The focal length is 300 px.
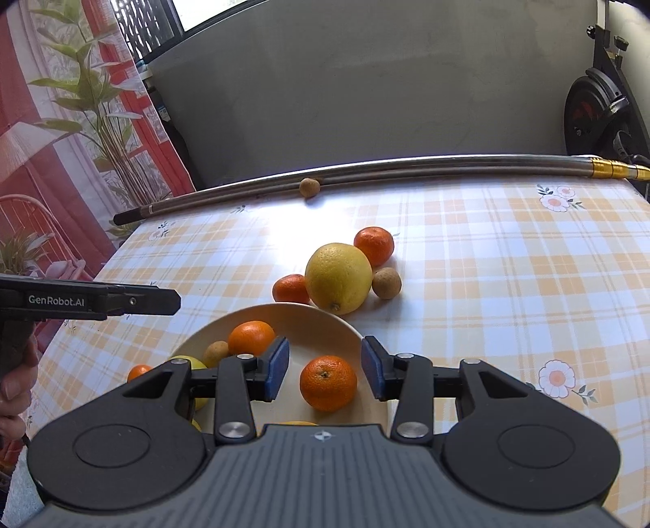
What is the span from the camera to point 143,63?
1.160m

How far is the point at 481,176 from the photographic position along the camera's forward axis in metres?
0.350

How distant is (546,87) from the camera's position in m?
0.862

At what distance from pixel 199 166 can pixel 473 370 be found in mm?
1850

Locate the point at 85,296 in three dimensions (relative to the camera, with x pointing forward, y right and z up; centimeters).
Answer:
(12.3, -12.6, -1.5)

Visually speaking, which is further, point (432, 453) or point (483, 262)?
point (483, 262)

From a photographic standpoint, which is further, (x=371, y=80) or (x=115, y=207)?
(x=371, y=80)

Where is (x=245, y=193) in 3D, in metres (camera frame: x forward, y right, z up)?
(0.478, -0.128, 0.122)

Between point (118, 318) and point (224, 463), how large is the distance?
15.76 inches

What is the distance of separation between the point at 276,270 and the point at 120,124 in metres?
0.849

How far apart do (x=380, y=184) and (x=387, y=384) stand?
348 mm

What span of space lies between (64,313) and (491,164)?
45.3 centimetres

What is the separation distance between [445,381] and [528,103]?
1435mm

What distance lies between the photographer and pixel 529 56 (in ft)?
2.641

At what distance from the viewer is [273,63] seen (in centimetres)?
114.1

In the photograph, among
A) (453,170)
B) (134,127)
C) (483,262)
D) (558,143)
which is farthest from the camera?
(558,143)

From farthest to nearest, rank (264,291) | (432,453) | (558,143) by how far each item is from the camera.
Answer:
(558,143), (264,291), (432,453)

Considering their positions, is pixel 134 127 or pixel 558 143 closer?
pixel 134 127

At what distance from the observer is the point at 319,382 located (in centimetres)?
18.0

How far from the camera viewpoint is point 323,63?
1.105 m

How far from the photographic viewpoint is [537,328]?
7.31 inches

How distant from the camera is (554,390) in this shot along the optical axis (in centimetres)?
14.8

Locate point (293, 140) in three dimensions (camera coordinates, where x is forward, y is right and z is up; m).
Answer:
(1.415, -0.148, 0.635)
